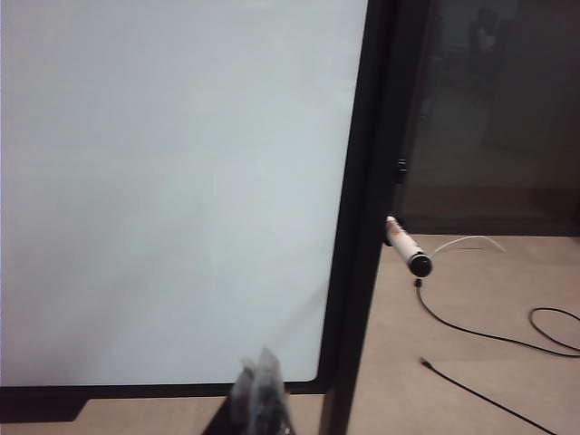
Which one is closer to the lens, the surface at 533,325 or the surface at 270,53, in this image? The surface at 270,53, by the look of it.
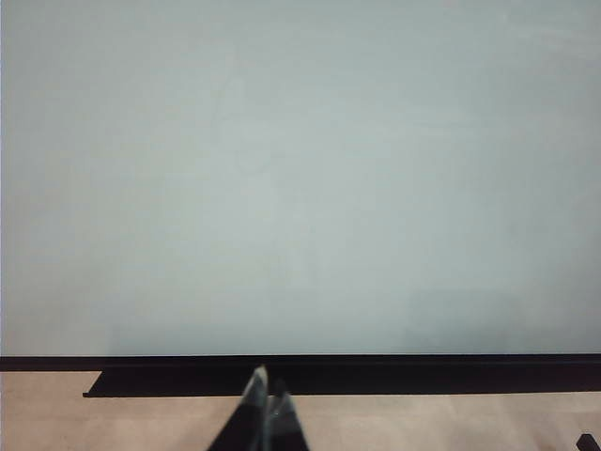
Which one is closer to the lens, the surface at 333,100 or the surface at 479,379, in this image? The surface at 333,100, by the look of it.
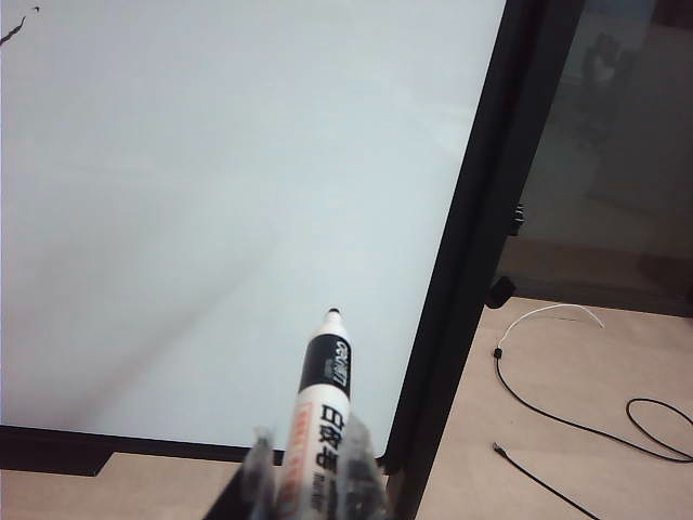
Which one is closer to the lens, the surface at 395,205 or the surface at 194,473, in this image? The surface at 395,205, by the look of it.
